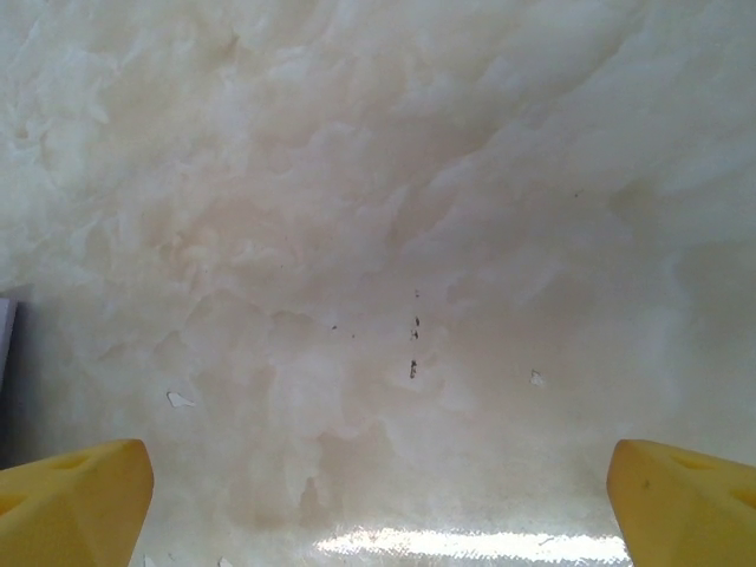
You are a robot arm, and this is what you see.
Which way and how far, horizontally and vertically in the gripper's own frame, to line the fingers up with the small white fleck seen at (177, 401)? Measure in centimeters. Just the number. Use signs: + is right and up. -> (-8.9, -6.2)
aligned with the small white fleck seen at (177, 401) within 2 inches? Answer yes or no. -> no
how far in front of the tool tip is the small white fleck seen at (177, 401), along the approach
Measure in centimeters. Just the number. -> 9.5
